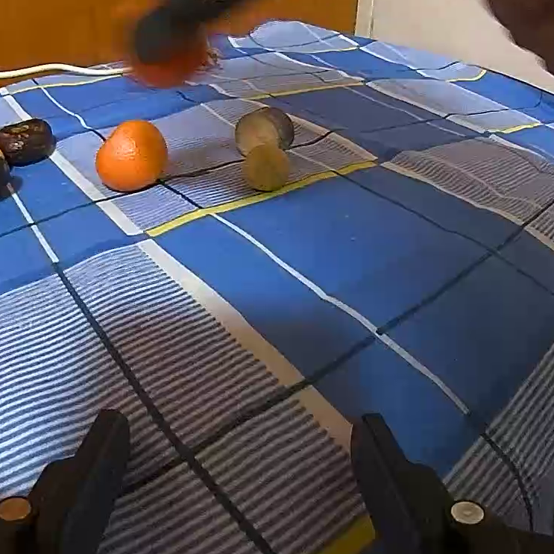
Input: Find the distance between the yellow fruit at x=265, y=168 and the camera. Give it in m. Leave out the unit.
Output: 0.236
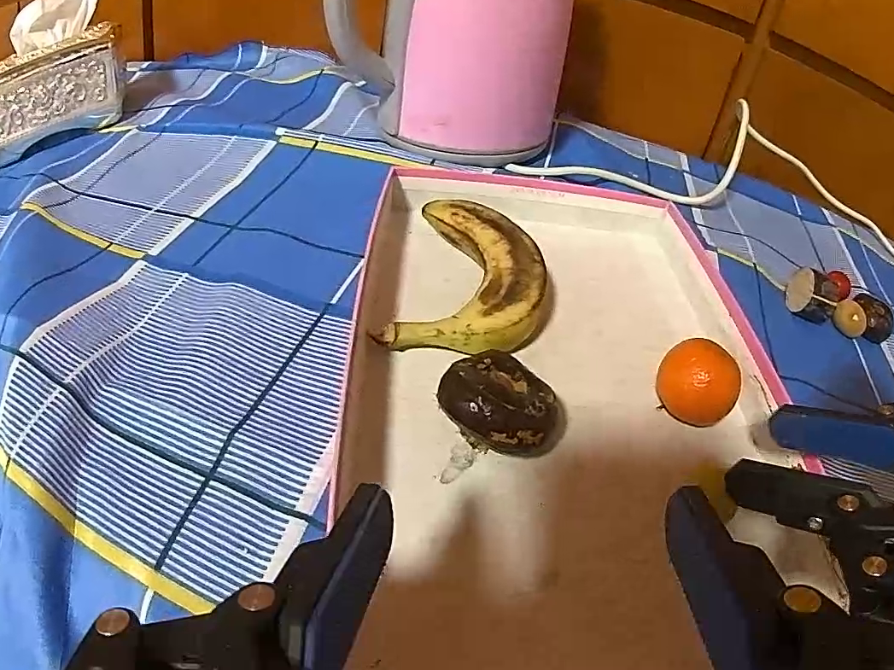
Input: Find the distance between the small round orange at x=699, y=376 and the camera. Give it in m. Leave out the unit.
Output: 0.217
